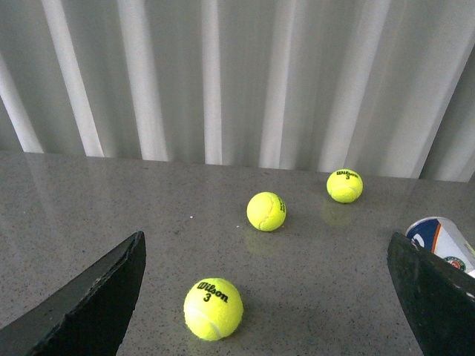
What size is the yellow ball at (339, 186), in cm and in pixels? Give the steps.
Actual size: about 6.8 cm
Edge pixels: (326, 186), (362, 186)
Apparent size = 362 - 326 = 36 px
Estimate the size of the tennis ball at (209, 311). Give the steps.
Actual size: about 6.7 cm
Edge pixels: (191, 330), (235, 287)
Apparent size = sqrt((235 - 191)^2 + (330 - 287)^2) = 62 px
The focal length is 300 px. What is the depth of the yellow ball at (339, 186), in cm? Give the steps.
Distance = focal length * actual size / apparent size = 300 * 6.8 / 36 = 56.7 cm
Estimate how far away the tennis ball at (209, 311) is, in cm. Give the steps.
Distance = focal length * actual size / apparent size = 300 * 6.7 / 62 = 32.4 cm
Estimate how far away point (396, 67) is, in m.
0.591
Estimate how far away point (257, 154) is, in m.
0.719
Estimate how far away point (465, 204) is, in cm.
63.0
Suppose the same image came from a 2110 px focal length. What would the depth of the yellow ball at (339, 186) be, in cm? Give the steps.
Distance = focal length * actual size / apparent size = 2110 * 6.8 / 36 = 398.6 cm
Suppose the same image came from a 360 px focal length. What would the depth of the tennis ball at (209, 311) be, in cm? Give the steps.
Distance = focal length * actual size / apparent size = 360 * 6.7 / 62 = 38.9 cm
